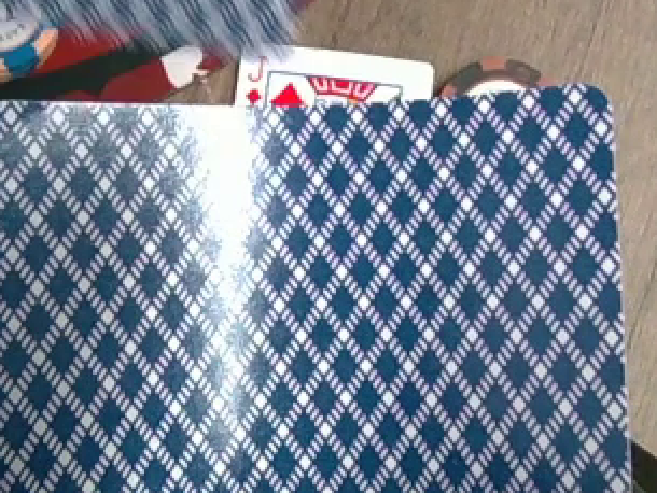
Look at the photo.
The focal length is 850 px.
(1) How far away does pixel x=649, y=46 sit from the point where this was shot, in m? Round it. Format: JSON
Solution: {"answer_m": 0.27}
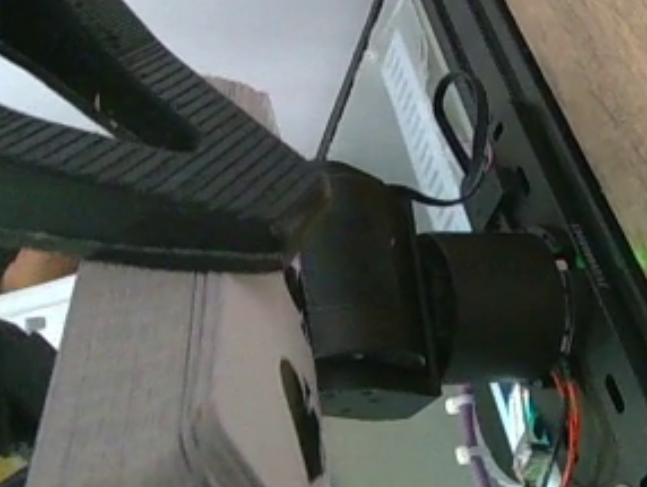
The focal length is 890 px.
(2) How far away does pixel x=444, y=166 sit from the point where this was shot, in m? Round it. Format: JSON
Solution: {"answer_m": 0.50}
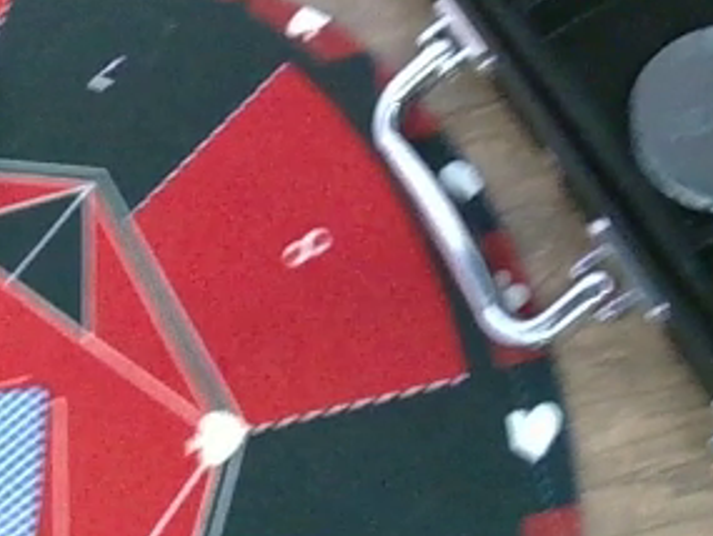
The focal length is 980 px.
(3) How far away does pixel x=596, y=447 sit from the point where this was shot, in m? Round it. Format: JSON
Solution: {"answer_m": 0.27}
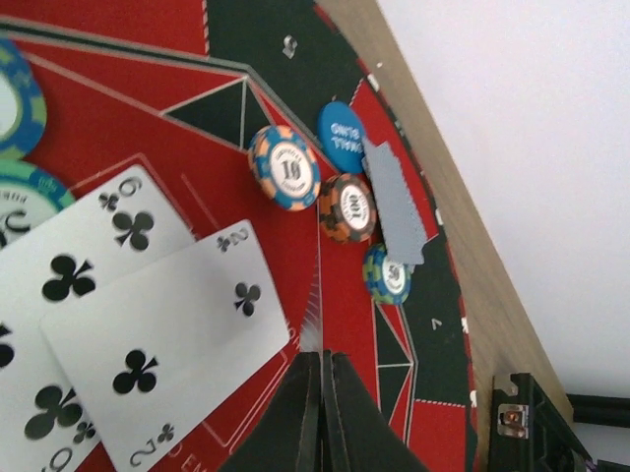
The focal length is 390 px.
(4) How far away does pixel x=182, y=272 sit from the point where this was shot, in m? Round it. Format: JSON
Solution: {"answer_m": 0.14}
